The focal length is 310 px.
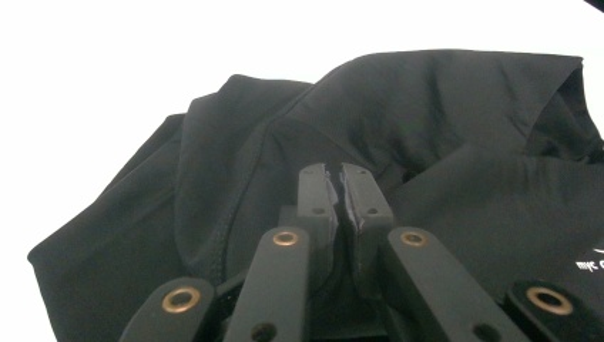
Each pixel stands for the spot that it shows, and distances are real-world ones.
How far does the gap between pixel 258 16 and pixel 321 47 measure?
0.167 feet

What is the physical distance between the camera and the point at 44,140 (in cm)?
14.4

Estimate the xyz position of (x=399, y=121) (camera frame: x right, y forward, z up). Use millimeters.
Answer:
(62, 196, 31)

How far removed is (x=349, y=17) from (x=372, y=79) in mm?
82

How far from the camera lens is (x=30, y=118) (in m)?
0.147

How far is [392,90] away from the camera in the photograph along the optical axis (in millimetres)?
203

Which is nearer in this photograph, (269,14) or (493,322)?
(493,322)

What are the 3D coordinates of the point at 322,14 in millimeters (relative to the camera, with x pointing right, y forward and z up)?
(16, 242, 123)

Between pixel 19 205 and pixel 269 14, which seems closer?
pixel 19 205

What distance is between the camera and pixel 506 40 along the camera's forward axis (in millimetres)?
296

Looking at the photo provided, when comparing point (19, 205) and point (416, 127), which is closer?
point (19, 205)

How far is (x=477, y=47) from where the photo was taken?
0.907 feet

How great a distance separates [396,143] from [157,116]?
140 millimetres

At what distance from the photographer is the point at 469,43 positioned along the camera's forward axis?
0.276 meters

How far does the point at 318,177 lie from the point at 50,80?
0.507ft

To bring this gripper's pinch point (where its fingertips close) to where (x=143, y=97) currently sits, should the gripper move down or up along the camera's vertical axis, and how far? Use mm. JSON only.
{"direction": "up", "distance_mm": 48}

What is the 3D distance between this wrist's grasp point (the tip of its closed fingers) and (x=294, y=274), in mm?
55

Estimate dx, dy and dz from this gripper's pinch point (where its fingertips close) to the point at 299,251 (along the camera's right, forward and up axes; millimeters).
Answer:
(-10, -46, -10)

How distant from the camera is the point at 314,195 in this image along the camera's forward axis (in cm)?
9.1

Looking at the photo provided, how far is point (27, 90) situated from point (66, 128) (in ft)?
0.099

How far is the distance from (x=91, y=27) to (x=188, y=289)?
0.194 m

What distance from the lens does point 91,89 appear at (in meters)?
0.163

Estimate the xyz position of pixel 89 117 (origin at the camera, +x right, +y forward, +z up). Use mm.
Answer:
(-108, 155, 27)

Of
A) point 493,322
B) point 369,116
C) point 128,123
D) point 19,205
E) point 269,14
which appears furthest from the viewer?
point 269,14

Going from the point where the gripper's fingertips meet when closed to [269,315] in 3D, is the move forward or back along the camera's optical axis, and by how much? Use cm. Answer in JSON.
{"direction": "back", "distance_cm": 6.2}

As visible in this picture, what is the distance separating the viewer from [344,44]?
231mm

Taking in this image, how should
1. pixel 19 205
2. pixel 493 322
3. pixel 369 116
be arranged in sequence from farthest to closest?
pixel 369 116 → pixel 19 205 → pixel 493 322
